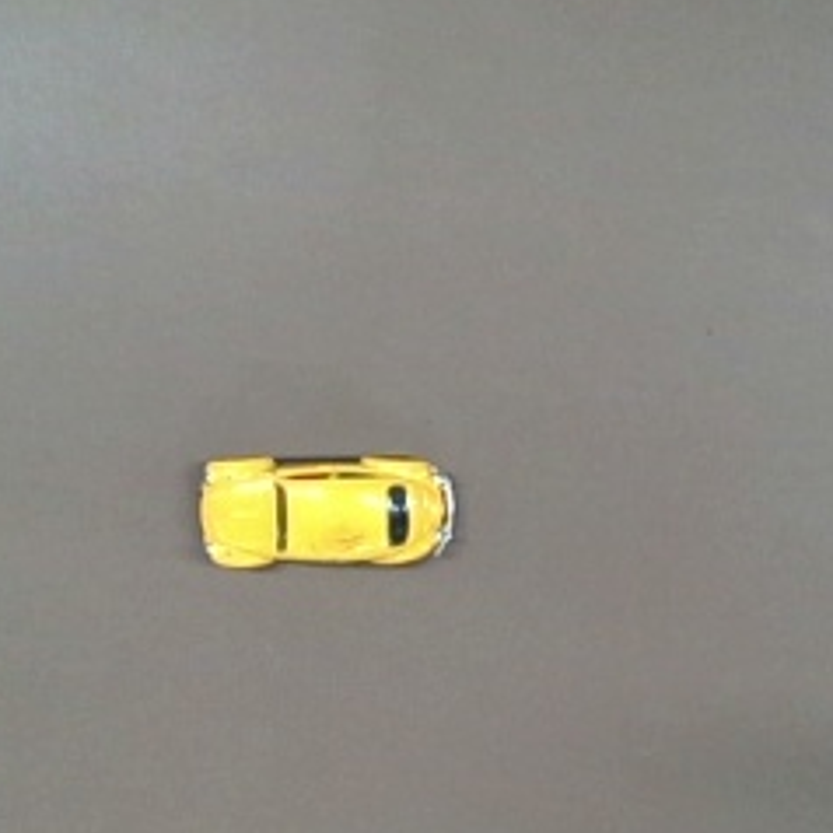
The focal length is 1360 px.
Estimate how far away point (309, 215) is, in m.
0.589
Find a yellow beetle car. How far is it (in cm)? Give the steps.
Position in the image: (379, 512)
Edges: (201, 511), (453, 511)
Size in the image = 453 - 201 = 252 px
Real size ≈ 10.8 cm
Distance = focal length * real size / size in the image = 1360 * 10.8 / 252 = 58.3 cm
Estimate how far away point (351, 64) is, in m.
0.580
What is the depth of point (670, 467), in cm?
59.9
